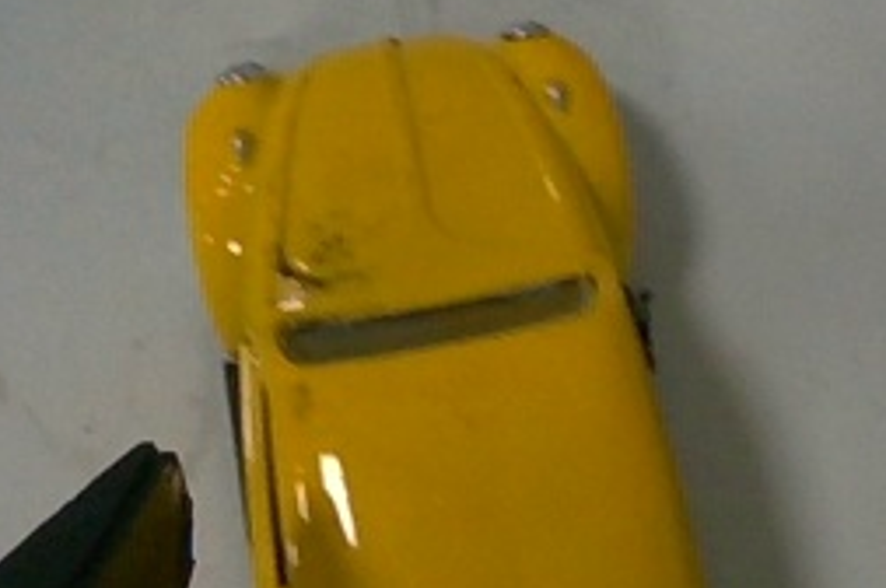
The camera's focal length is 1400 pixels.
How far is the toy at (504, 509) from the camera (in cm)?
12.3
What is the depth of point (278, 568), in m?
0.118
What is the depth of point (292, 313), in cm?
12.5
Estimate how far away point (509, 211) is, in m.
0.132
